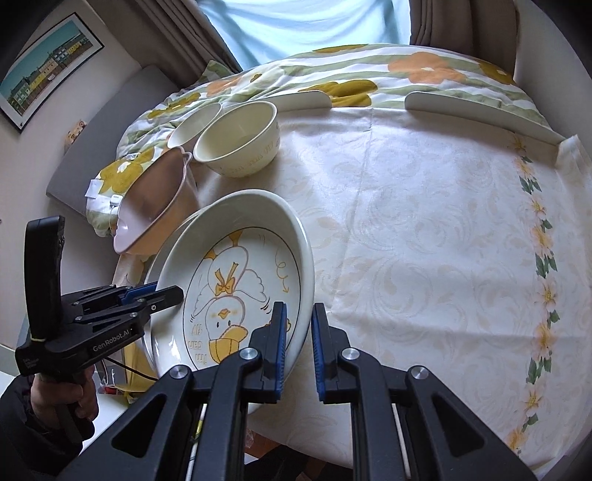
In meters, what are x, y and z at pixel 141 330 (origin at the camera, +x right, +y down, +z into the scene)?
(-0.117, 0.059, 0.135)

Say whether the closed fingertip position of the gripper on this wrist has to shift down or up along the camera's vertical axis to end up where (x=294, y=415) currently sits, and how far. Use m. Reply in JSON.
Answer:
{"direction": "down", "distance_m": 0.098}

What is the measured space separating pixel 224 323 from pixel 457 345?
0.591 feet

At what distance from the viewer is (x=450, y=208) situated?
0.17 metres

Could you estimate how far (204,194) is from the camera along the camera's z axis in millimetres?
293

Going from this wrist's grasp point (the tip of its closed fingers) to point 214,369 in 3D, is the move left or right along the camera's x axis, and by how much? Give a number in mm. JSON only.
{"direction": "left", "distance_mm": 32}

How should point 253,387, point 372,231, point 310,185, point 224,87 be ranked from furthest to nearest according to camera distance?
point 224,87 > point 310,185 > point 372,231 > point 253,387

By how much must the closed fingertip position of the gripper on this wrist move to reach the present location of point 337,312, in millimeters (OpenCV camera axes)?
(32, 12, 48)

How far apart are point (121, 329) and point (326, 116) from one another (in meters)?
0.32

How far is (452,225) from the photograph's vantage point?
16.9 centimetres

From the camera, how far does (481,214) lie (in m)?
0.16

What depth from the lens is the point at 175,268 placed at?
18.7 centimetres

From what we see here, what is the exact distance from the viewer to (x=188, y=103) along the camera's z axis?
2.863 ft

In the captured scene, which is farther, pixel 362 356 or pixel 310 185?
pixel 310 185

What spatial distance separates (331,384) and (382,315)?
11.3cm

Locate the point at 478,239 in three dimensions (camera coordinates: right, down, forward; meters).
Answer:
(0.163, -0.011, 0.155)

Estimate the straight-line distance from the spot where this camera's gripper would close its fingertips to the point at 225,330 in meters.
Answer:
0.06

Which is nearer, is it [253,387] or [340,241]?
[253,387]

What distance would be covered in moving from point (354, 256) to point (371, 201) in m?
0.06

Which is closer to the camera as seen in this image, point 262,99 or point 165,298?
point 165,298

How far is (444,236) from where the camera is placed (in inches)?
6.65

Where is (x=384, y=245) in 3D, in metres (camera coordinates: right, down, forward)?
(0.076, -0.005, 0.186)

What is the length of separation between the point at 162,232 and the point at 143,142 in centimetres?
92.6

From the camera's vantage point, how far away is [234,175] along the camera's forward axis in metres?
0.26

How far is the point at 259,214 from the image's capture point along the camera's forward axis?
168 mm

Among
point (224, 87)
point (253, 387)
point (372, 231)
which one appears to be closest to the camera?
point (253, 387)

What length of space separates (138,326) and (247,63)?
1648mm
